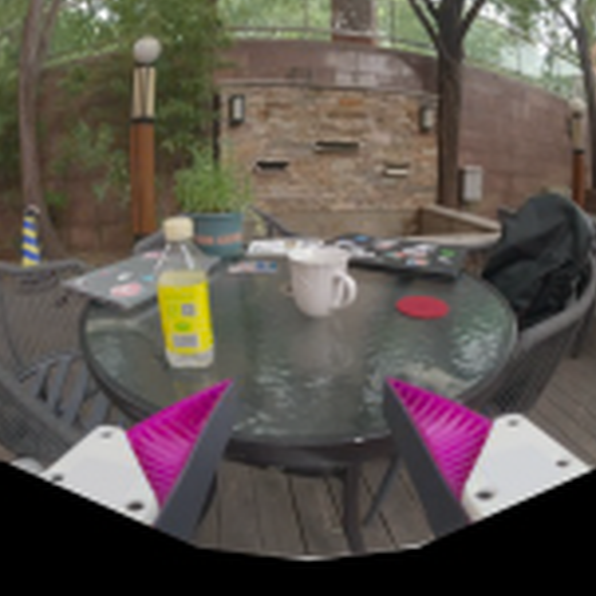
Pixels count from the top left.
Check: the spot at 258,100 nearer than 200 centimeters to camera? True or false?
false
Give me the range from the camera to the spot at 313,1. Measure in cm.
I'd estimate 277.6 centimeters.
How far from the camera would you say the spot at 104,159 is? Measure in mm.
Somewhere near 3168 millimeters.
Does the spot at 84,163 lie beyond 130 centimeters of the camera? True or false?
true
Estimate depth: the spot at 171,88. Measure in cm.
I'd estimate 298.3 centimeters.
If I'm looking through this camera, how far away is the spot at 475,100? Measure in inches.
I'd estimate 129.7 inches.
